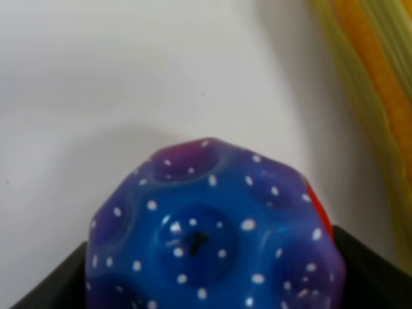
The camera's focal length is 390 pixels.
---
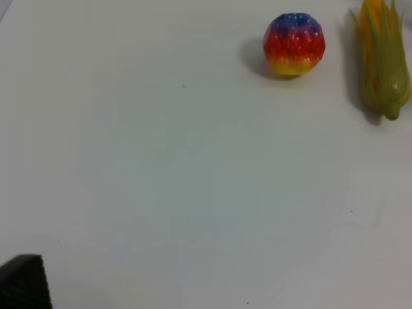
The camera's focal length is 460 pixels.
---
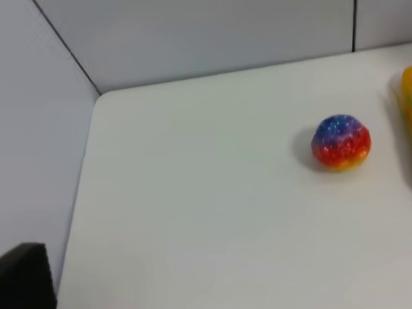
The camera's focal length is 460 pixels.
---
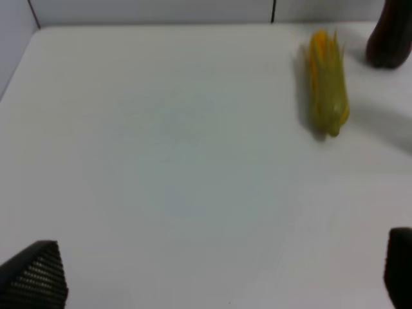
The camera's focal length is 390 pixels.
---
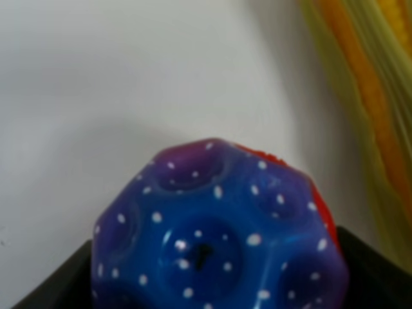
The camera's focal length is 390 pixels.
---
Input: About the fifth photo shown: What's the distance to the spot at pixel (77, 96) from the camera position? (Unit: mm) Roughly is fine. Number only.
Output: 149
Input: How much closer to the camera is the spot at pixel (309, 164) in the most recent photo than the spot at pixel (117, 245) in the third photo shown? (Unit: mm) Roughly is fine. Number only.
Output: 435
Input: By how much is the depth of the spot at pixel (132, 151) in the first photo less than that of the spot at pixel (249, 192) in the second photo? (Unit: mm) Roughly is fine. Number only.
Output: 290
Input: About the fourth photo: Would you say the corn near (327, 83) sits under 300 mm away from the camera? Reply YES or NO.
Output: NO
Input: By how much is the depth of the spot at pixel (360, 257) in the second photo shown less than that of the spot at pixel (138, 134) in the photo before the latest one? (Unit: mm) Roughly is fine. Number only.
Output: 130
